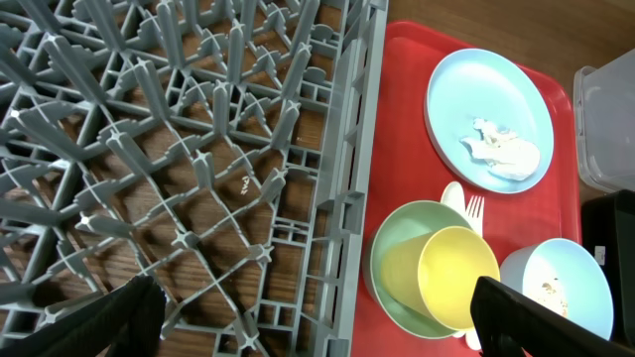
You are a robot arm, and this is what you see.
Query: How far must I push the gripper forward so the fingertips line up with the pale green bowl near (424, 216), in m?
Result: 0.193 meters
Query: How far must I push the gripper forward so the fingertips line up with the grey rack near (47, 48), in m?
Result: 0.145 meters
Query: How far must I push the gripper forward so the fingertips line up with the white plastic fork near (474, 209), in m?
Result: 0.238 meters
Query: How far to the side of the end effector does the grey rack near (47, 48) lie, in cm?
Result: left 17.0 centimeters
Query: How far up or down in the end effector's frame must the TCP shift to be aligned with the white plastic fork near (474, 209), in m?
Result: down 0.117 meters
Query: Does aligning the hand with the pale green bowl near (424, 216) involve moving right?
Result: yes
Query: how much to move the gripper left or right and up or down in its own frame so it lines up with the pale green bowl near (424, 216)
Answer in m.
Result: right 0.103 meters / down 0.097 meters
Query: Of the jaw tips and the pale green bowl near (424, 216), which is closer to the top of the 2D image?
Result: the pale green bowl near (424, 216)
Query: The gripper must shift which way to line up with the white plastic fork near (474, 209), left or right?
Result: right
